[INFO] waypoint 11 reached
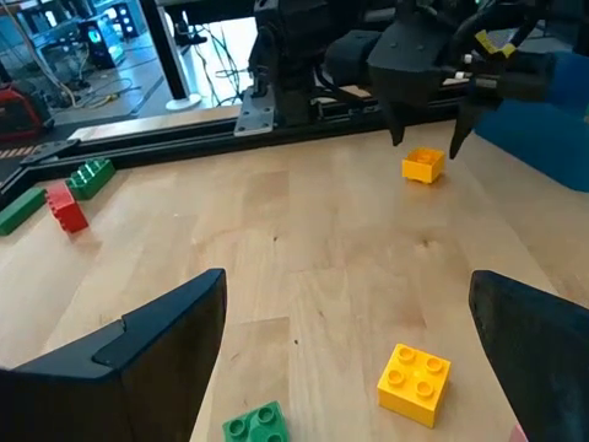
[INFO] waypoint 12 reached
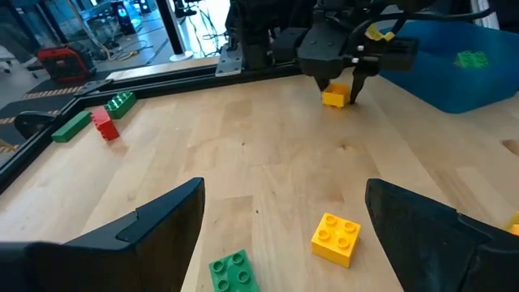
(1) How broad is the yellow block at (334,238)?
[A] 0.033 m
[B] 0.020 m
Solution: A
